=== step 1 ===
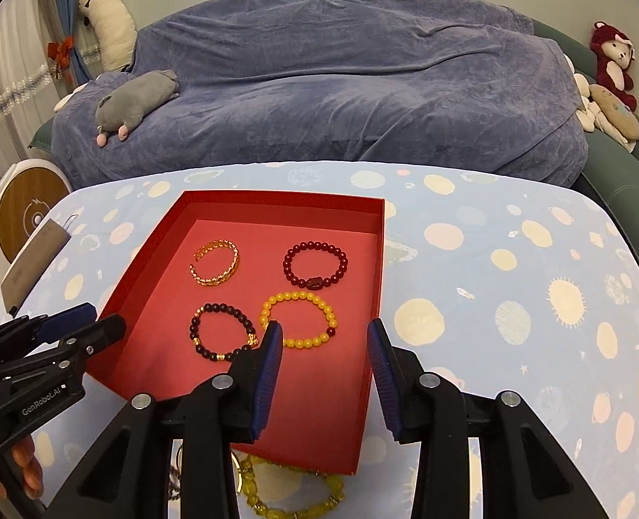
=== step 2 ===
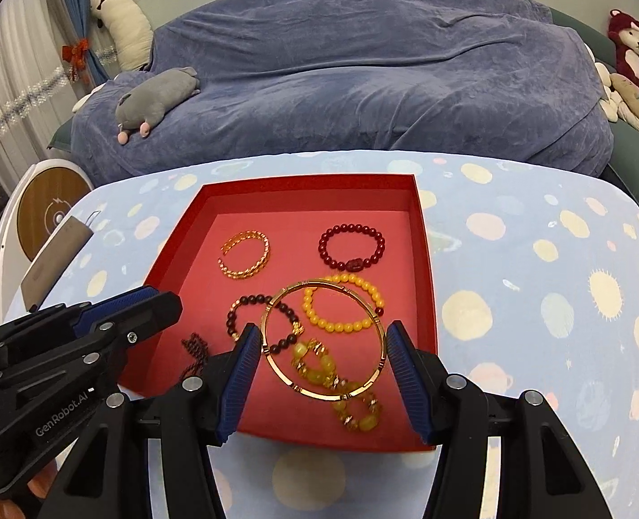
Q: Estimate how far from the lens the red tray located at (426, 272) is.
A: 19.8 cm
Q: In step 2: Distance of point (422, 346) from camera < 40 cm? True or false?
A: True
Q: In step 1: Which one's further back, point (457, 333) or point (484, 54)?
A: Point (484, 54)
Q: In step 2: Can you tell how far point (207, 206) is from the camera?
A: 31.6 cm
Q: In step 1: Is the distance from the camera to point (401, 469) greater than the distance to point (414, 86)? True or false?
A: False
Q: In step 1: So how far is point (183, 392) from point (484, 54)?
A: 137.3 cm
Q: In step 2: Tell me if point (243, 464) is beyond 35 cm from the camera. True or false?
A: False
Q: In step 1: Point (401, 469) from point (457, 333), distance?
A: 12.8 cm
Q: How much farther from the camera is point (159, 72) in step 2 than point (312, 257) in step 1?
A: 81.1 cm
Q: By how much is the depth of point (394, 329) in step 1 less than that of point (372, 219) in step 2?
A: 6.1 cm
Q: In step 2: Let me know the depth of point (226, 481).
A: 15.0 cm
